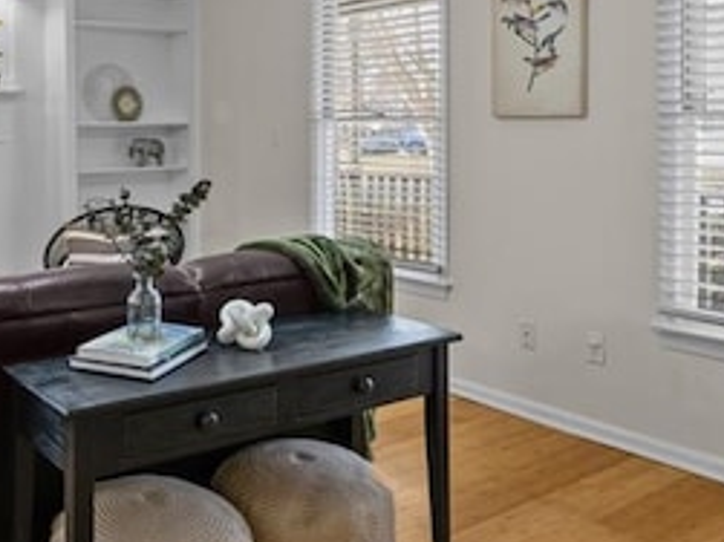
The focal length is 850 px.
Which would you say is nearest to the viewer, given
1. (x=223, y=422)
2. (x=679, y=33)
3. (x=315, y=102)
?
(x=223, y=422)

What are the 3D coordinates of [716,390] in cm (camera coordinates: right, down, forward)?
(124, 40, 363)

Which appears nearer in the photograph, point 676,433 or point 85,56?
point 676,433

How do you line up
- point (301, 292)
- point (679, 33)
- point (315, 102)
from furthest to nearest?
point (315, 102) → point (679, 33) → point (301, 292)

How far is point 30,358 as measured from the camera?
198cm

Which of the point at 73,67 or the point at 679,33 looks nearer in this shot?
the point at 679,33

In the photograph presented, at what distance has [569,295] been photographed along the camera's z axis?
400 cm

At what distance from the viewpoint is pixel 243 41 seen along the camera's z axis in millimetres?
5375

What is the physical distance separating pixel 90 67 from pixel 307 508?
4192mm

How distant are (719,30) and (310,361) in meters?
2.27

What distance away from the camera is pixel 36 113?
5105mm

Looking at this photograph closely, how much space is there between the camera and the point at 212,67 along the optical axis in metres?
5.63

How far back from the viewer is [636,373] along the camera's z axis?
12.6 ft

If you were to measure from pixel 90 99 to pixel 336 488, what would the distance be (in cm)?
406

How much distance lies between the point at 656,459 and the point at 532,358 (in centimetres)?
63

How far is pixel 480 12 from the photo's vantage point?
13.5 feet

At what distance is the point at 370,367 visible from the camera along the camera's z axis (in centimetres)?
222

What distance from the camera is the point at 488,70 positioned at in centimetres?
414

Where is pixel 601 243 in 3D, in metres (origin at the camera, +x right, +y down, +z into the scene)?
(0.94, -0.14, 3.87)

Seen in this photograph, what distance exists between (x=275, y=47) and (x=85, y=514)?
3948mm

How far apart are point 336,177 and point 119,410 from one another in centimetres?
343

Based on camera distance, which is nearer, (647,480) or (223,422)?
(223,422)

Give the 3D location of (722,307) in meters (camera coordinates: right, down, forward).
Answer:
(1.28, 0.10, 3.63)
